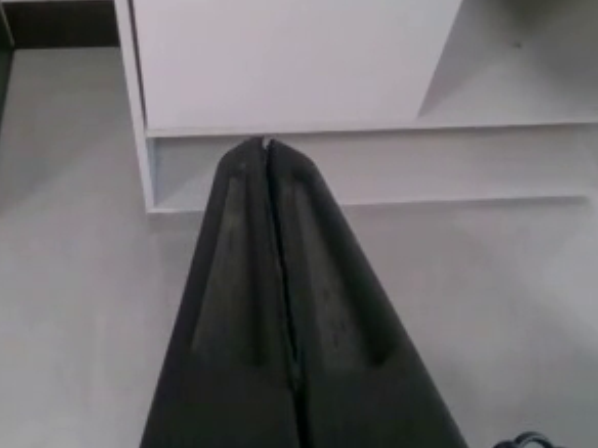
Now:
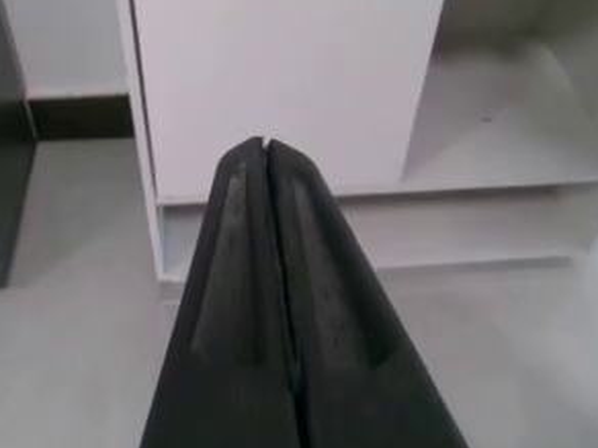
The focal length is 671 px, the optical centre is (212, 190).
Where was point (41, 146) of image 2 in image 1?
[19, 55]
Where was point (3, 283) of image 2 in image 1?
out of view
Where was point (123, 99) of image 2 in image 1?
[110, 3]
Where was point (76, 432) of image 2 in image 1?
[62, 375]
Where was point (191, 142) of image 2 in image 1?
[187, 71]
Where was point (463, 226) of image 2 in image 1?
[478, 159]
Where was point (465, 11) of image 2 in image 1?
out of view
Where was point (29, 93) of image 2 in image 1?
out of view
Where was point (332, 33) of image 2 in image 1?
out of view
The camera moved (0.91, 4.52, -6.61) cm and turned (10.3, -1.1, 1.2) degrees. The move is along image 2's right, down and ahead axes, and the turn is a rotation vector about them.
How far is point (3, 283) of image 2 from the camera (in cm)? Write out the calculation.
Match in image 1: out of view, so can't triangulate
Depth ≈ 73.0 cm
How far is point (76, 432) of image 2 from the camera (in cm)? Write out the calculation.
Match in image 1: (62, 375)
Lens distortion: small
Without the rotation = (62, 375) rotated by (-10.3, 1.1, -1.2) degrees = (71, 515)
Disparity in y = 515 − 432 = 83 px
Pixels from centre = 515 − 190 = 325 px
Depth = (focal length × move down − pixels from centre × move ahead) / disparity = (671 × 4.52 − 325 × (-6.61)) / 83 = (3032.92 − (-2148.25)) / 83 = 5181.17 / 83 = 62.4 cm
